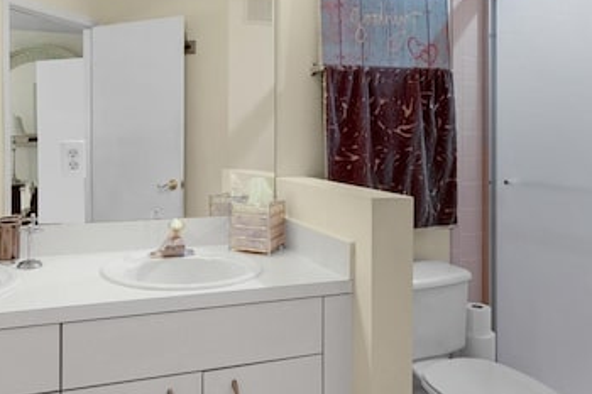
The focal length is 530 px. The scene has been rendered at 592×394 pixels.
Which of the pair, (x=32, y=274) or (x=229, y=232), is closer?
(x=32, y=274)

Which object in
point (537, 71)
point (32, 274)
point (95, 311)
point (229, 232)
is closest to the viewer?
point (95, 311)

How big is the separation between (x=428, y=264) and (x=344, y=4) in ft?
3.60

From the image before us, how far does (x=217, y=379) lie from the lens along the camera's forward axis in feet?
4.66

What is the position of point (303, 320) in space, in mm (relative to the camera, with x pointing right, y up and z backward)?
(14, -338, -1519)

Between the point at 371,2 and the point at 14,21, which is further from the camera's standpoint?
the point at 371,2

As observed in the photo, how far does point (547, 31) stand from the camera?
2348 mm

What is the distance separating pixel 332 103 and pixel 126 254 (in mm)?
953

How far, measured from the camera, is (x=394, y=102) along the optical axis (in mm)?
2172

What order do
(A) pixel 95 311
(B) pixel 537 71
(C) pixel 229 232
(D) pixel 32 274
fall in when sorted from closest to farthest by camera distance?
(A) pixel 95 311, (D) pixel 32 274, (C) pixel 229 232, (B) pixel 537 71

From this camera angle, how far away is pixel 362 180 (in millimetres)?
2115

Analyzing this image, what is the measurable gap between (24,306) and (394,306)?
3.17 feet

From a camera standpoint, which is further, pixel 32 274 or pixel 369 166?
pixel 369 166

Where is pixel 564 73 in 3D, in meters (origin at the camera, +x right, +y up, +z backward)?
(1.12, 0.53, -2.35)

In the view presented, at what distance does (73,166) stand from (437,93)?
1.48m

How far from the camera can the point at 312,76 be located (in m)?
2.08

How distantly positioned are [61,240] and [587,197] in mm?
2081

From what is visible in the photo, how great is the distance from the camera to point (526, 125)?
7.98ft

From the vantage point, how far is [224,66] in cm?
190

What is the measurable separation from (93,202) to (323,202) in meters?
0.78

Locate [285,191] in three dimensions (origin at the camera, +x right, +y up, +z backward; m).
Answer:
(-0.05, 0.02, -1.97)

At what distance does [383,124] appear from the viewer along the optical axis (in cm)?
217

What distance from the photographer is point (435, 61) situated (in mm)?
2254
